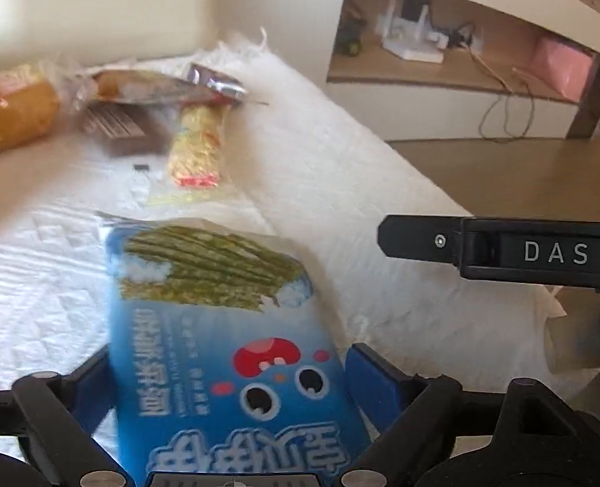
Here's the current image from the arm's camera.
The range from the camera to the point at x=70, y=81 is 24.1 cm.
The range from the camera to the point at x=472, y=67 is 165.6 cm.
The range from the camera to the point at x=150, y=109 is 27.4 cm.
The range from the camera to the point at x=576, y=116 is 202.7 cm.
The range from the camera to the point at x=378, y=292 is 20.9 cm.
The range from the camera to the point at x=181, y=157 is 22.2 cm.
